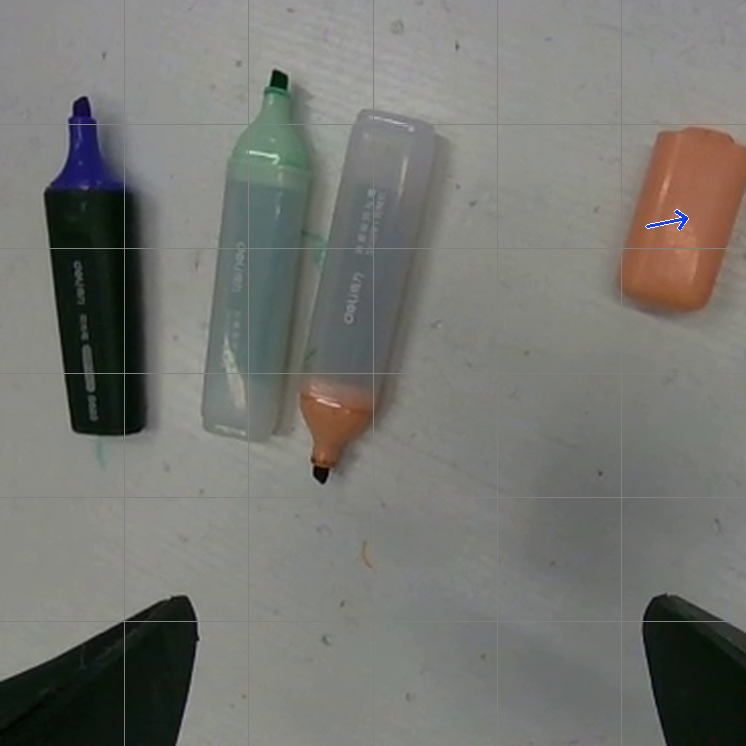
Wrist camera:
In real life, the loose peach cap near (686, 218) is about four centimetres long.
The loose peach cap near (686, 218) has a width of two centimetres.
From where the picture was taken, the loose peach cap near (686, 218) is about nineteen centimetres away.
